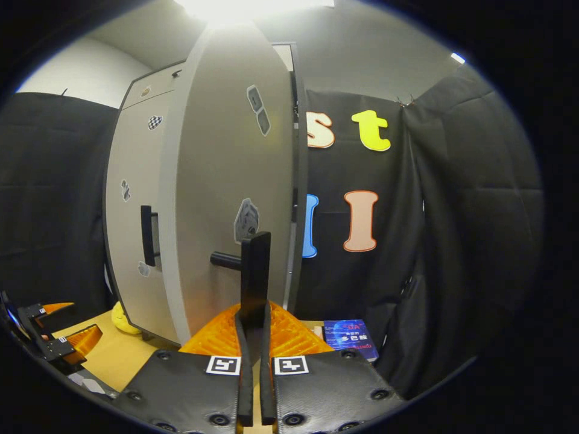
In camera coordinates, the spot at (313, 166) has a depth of 93.5cm.
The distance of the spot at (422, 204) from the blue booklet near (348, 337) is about 77.8cm.
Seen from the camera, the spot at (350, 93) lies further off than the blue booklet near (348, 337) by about 35.2cm.
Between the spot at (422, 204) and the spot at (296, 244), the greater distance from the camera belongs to the spot at (422, 204).
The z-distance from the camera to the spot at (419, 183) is 84.5cm.
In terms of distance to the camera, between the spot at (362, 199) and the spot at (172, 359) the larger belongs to the spot at (362, 199).
